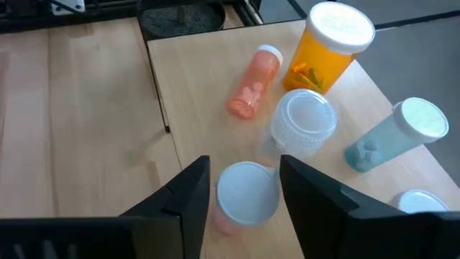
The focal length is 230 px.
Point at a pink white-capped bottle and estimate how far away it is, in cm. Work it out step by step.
Pixel: (246, 200)
Endpoints: (215, 193), (277, 204)
Size in pixels = sqrt((277 - 215)^2 + (204 - 193)^2) = 63 px
Actual size ≈ 2.5 cm
Distance from the camera = focal length * actual size / size in pixels = 230 * 2.5 / 63 = 9.1 cm
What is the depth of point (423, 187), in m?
0.173
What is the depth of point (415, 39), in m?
1.938
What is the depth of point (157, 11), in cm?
32.4
